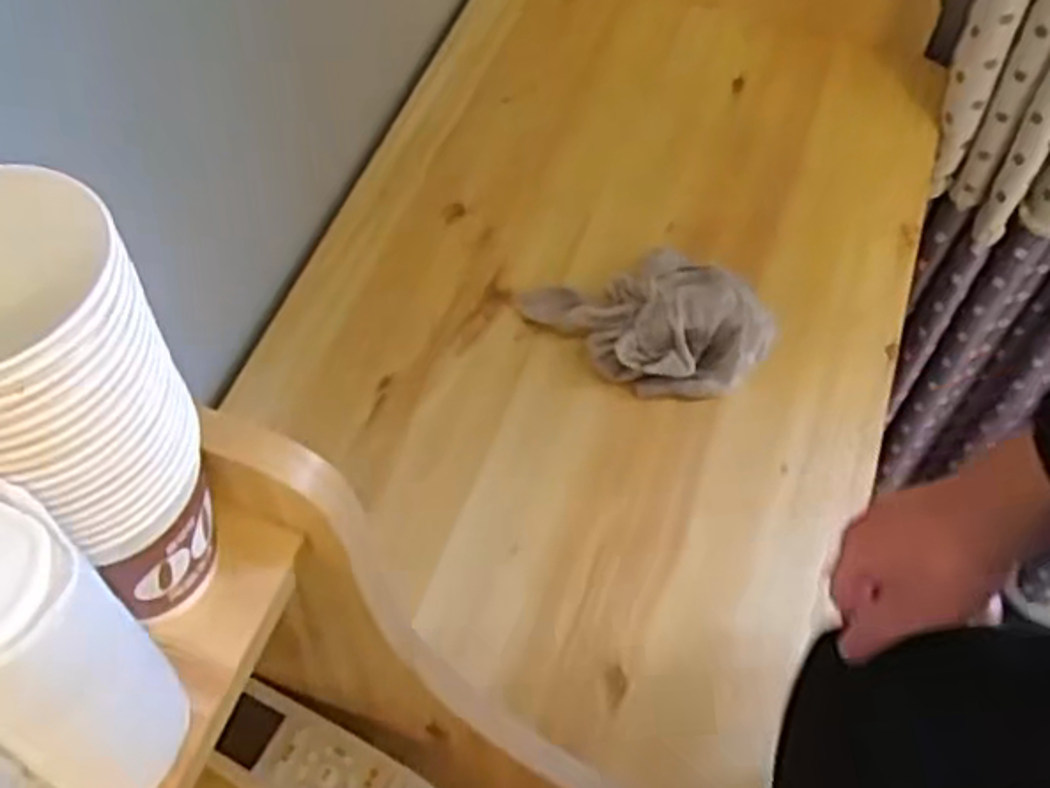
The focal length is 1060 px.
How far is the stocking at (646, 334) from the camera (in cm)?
83.1
